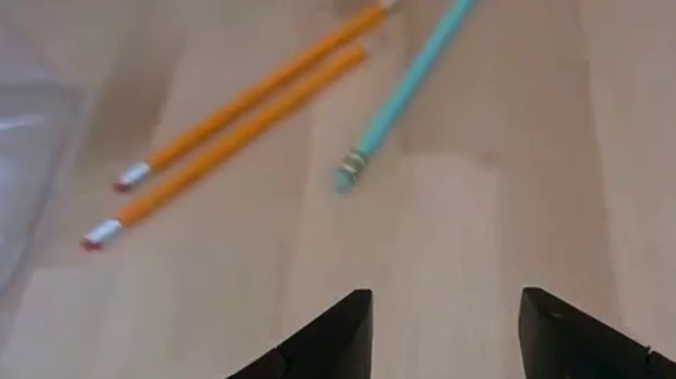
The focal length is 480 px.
### Zoomed in at the top of this image and scrolling down, which of the orange pencil at 373,15 or the blue pencil at 376,135 comes into view first?
Options: the orange pencil | the blue pencil
the orange pencil

### Which of the blue pencil at 376,135 or the orange pencil at 373,15 has the larger y coordinate if y increases upward in the image?
Options: the orange pencil | the blue pencil
the orange pencil

